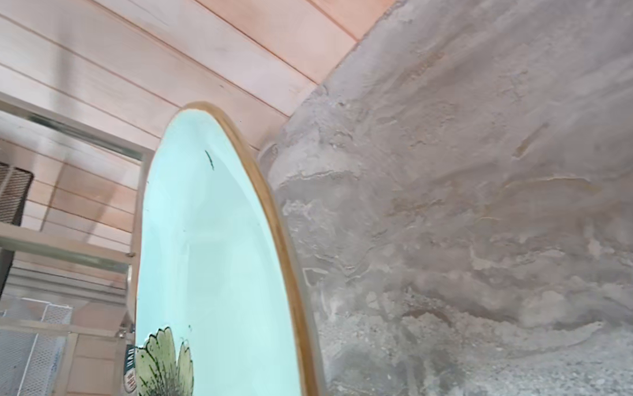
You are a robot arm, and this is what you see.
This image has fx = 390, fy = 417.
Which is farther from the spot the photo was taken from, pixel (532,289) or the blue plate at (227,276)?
Pixel (532,289).

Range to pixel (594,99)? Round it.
21 centimetres.

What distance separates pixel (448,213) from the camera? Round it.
27 centimetres.

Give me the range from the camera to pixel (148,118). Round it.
55 centimetres.

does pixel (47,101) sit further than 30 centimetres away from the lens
Yep.

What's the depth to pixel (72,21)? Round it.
44 centimetres.

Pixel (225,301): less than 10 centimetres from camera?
Nope.

